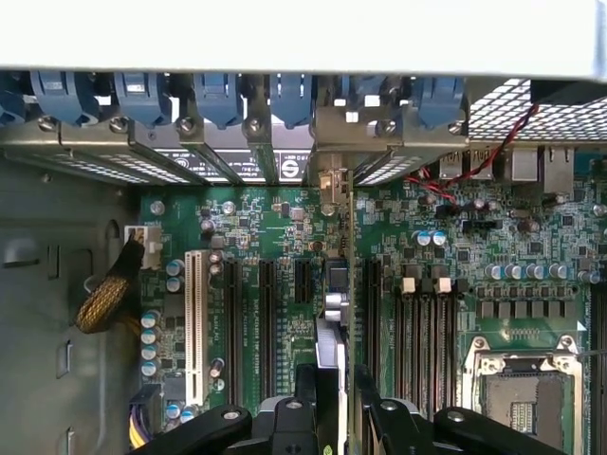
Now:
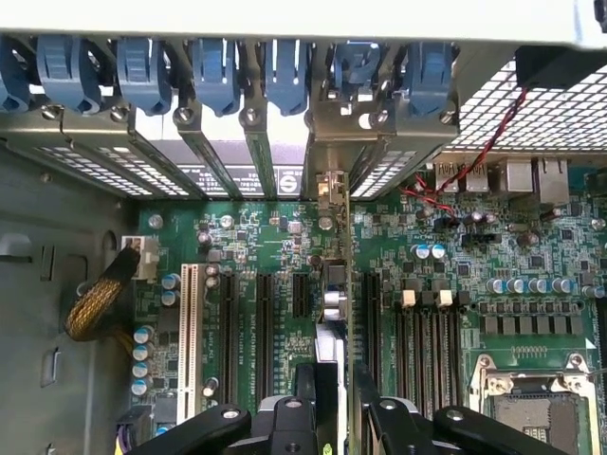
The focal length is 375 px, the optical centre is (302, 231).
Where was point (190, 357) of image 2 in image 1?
[196, 341]
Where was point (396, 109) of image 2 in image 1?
[404, 118]
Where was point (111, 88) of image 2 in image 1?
[108, 98]
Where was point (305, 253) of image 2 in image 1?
[307, 239]
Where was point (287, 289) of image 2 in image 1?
[290, 274]
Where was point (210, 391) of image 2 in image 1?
[216, 373]
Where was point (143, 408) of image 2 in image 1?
[154, 386]
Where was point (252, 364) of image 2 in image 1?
[256, 346]
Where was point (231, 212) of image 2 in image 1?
[233, 198]
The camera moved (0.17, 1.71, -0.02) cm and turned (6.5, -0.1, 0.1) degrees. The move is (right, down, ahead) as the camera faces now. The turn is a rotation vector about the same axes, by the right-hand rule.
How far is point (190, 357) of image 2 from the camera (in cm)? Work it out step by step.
In image 1: (196, 341)
Lens distortion: small
Corrected for the turn = (196, 341) rotated by (-6.5, 0.1, -0.1) degrees = (193, 389)
Disparity in y = 389 - 357 = 32 px
Pixels from centre = 389 - 231 = 158 px
Depth = (focal length * move down - pixels from centre * move ahead) / disparity = (375 * 1.71 - 158 * (-0.02)) / 32 = (641.25 - (-3.16)) / 32 = 644.41 / 32 = 20.1 cm
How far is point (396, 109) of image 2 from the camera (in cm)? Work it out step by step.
In image 1: (404, 118)
Lens distortion: small
Corrected for the turn = (404, 118) rotated by (-6.5, 0.1, -0.1) degrees = (402, 163)
Disparity in y = 163 - 109 = 54 px
Pixels from centre = 163 - 231 = -68 px
Depth = (focal length * move down - pixels from centre * move ahead) / disparity = (375 * 1.71 - (-68) * (-0.02)) / 54 = (641.25 - 1.36) / 54 = 639.89 / 54 = 11.8 cm
